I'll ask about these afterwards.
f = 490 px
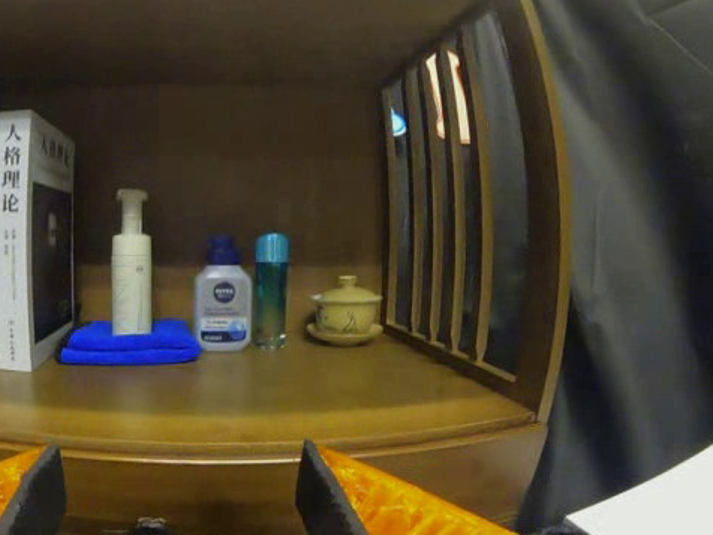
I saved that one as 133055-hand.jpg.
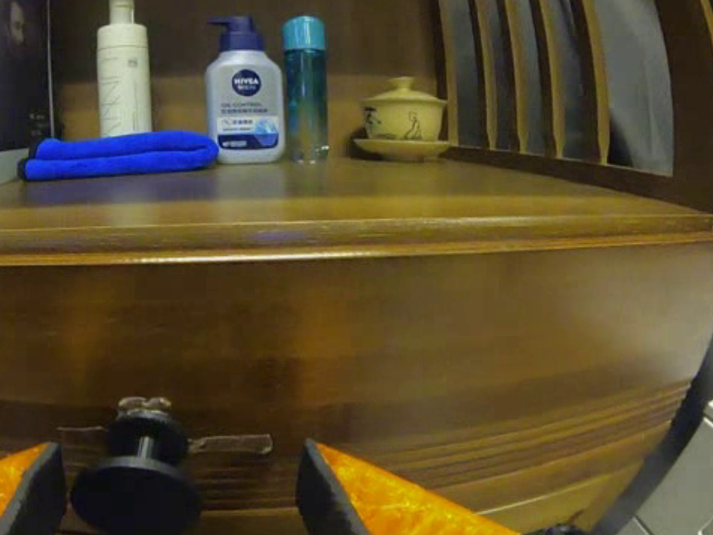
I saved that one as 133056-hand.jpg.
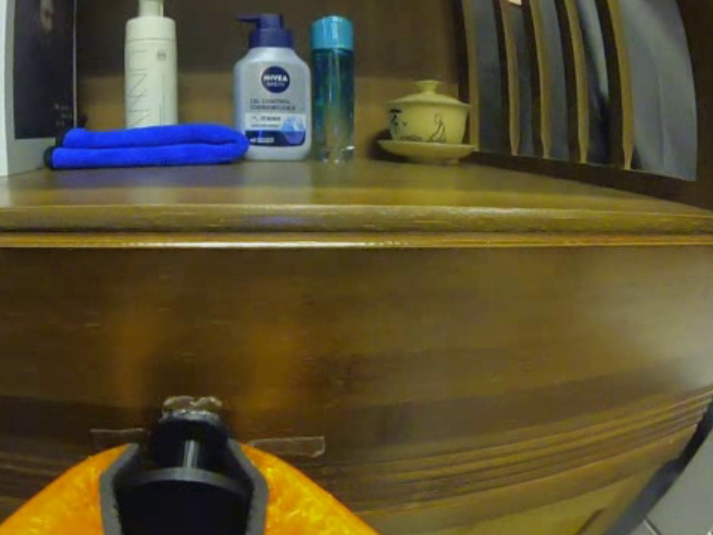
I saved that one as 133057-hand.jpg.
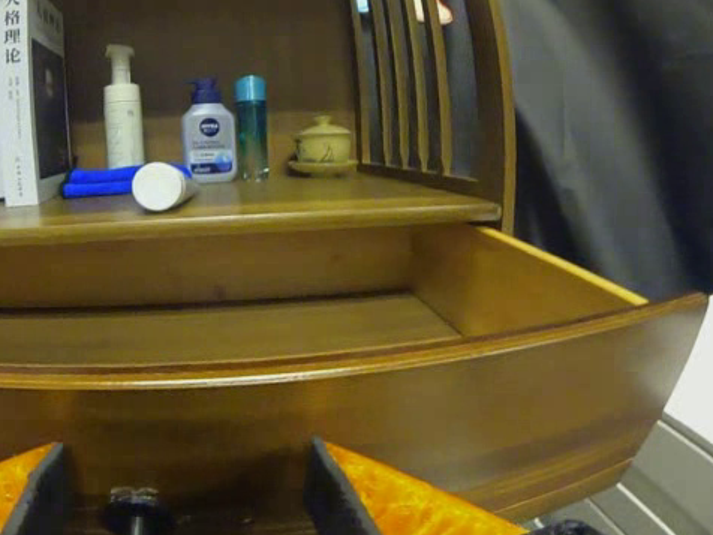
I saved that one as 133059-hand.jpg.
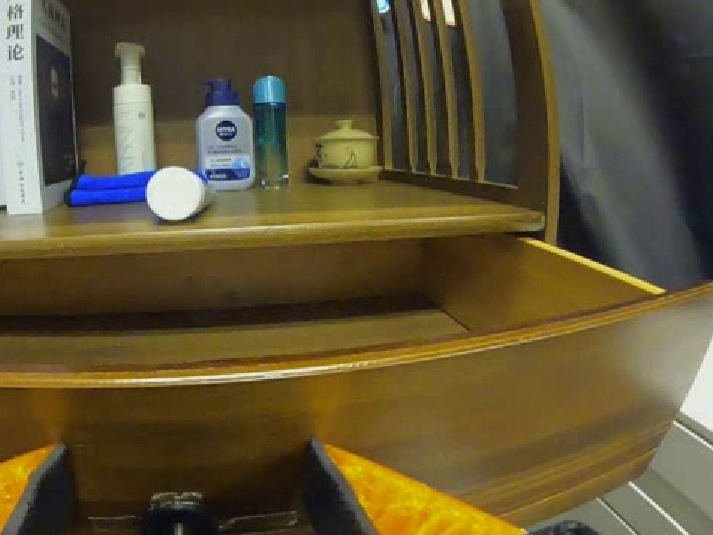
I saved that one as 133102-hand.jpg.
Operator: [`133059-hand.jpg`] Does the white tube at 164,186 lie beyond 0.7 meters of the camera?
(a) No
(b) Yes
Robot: (a) No
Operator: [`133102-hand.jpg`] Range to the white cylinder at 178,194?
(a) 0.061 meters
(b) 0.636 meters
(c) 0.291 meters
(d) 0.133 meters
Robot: (c) 0.291 meters
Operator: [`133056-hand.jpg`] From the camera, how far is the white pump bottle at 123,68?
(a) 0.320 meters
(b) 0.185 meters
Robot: (a) 0.320 meters
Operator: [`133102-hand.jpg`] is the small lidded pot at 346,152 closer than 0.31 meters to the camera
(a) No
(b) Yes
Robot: (a) No
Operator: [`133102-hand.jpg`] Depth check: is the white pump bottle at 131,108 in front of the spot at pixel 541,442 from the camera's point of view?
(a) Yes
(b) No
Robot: (b) No
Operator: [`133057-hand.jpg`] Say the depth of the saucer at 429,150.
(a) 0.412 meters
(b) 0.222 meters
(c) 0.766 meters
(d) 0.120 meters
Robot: (a) 0.412 meters
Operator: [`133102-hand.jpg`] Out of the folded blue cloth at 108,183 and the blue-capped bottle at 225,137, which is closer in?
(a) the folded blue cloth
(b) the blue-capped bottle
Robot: (a) the folded blue cloth
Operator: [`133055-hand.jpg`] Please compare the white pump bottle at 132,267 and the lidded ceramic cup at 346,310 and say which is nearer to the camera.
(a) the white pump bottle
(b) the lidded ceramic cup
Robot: (a) the white pump bottle
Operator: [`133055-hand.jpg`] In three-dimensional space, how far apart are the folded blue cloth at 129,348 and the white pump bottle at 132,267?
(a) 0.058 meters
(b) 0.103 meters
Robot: (b) 0.103 meters
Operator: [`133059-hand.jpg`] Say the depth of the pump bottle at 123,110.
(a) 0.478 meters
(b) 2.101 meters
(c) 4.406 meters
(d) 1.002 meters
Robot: (a) 0.478 meters
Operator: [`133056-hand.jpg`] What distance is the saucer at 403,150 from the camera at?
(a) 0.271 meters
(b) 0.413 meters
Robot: (b) 0.413 meters
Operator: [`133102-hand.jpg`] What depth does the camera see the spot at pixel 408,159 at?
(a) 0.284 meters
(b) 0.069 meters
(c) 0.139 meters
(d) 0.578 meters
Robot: (d) 0.578 meters
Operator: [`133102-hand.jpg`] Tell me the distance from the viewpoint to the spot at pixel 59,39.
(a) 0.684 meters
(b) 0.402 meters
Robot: (b) 0.402 meters
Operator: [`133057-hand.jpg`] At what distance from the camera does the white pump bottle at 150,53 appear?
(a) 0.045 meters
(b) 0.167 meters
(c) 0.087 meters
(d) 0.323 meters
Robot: (d) 0.323 meters
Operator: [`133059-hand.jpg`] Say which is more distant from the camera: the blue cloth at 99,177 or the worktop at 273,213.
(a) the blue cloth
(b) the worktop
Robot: (a) the blue cloth
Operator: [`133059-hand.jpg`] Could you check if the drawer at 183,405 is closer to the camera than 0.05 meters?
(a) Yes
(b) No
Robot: (b) No
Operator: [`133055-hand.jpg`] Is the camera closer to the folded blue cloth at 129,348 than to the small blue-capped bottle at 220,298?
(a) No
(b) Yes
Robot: (b) Yes
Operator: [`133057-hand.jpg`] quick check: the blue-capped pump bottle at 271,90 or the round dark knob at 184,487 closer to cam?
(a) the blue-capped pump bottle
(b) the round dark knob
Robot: (b) the round dark knob
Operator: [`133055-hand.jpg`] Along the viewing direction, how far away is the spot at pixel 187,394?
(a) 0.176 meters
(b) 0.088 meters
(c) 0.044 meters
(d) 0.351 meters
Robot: (d) 0.351 meters
